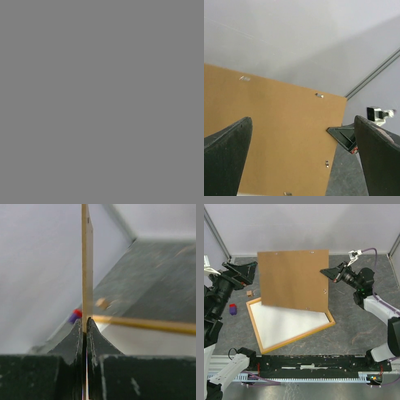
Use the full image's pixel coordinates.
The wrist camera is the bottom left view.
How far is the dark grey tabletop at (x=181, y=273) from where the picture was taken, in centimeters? 51.6
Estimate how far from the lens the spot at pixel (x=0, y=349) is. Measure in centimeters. 78.4
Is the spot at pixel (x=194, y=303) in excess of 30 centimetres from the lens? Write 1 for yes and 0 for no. 1
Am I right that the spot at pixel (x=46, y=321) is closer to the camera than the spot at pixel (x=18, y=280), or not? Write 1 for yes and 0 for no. 0
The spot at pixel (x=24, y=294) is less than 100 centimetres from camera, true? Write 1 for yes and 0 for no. 1
